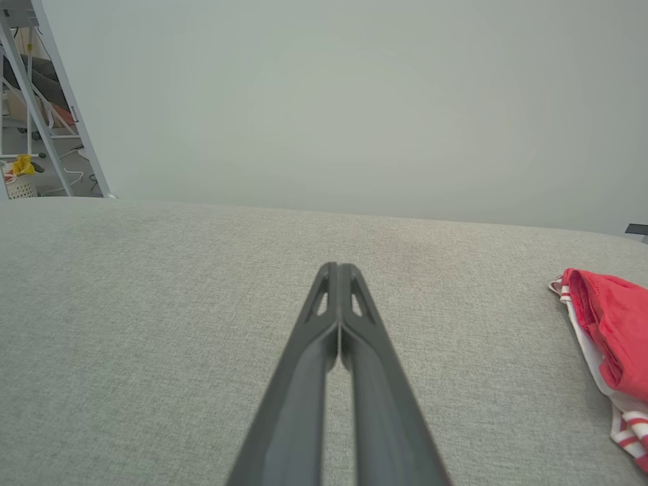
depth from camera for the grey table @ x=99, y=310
The depth is 29.8 cm.
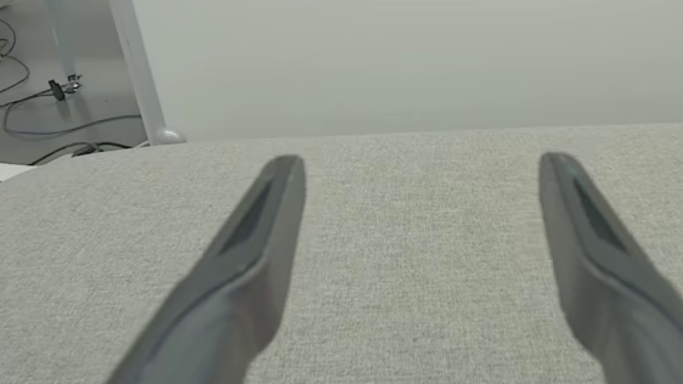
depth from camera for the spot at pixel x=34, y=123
The depth is 149.9 cm.
